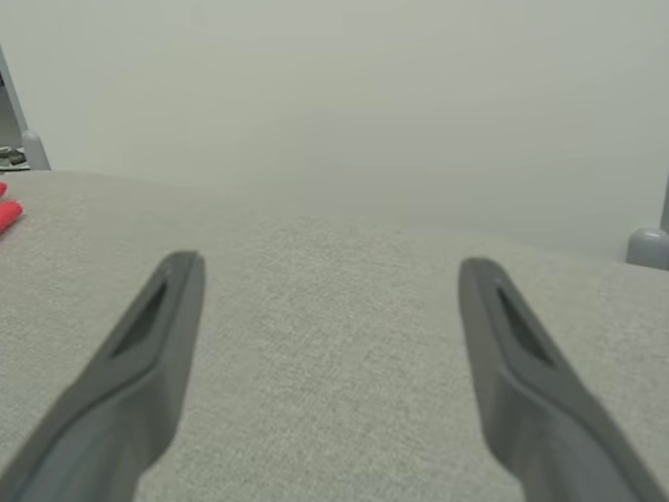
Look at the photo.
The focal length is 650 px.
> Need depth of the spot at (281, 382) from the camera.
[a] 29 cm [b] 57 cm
[a] 29 cm
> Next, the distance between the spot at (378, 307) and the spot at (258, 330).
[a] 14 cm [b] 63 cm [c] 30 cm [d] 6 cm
[d] 6 cm
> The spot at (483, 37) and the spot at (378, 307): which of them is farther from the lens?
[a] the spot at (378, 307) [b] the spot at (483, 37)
[b] the spot at (483, 37)
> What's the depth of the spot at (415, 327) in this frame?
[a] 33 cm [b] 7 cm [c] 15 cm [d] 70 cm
[a] 33 cm
